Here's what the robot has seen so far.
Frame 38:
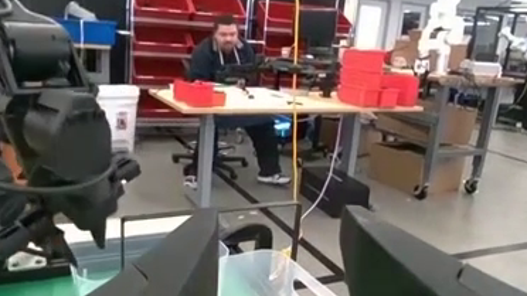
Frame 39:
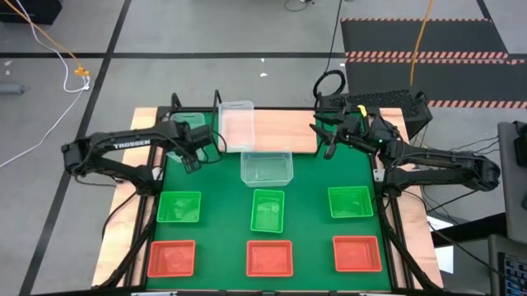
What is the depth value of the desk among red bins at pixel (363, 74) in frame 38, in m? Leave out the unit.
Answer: 2.89
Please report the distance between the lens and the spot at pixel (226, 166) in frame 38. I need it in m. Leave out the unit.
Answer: 3.72
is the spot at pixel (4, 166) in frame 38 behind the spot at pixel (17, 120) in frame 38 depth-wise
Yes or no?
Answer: Yes.
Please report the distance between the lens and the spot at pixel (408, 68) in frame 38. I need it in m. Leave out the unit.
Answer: 3.34
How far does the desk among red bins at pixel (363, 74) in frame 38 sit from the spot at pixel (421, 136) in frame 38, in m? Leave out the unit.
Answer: 0.83
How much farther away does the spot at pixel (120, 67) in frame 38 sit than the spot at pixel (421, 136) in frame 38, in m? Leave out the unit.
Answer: 0.73
